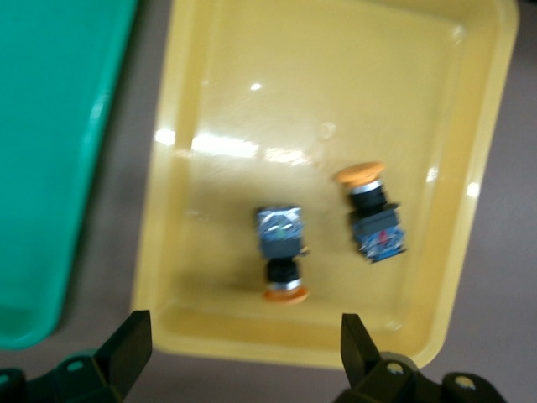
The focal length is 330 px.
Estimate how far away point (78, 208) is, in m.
0.244
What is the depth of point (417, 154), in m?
0.291
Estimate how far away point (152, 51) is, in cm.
25.8
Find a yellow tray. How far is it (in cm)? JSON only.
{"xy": [251, 101], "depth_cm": 27.0}
